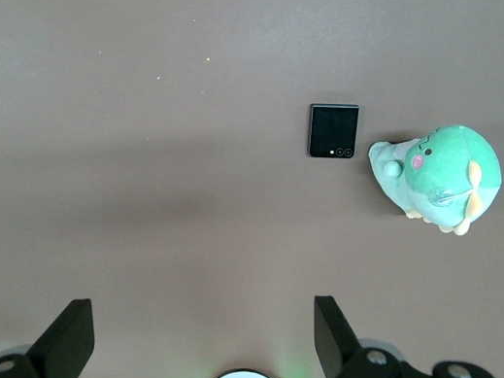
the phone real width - 70 millimeters.
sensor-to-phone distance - 580 millimeters.
